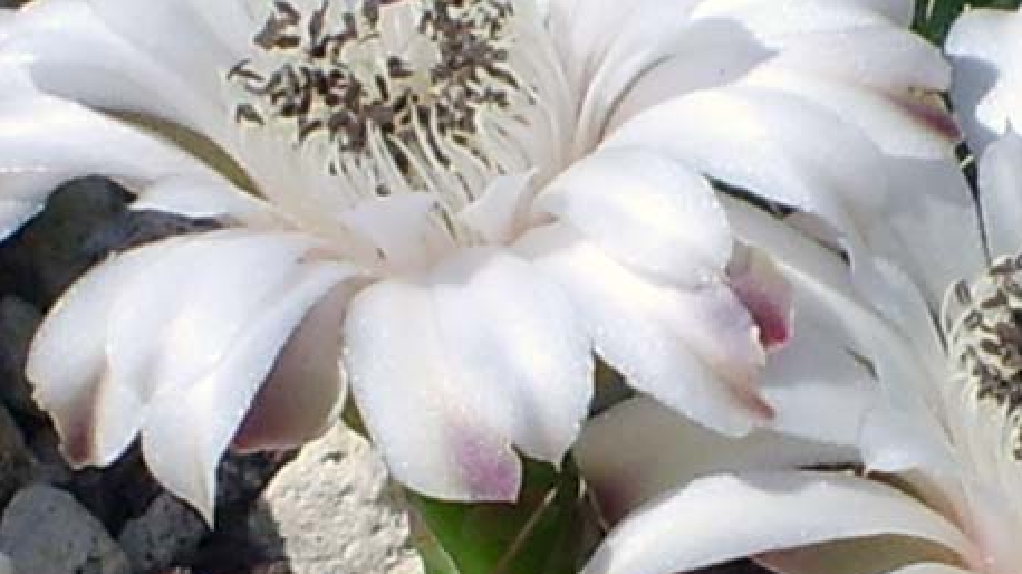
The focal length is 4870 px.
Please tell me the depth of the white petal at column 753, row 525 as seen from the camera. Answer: About 0.225m.
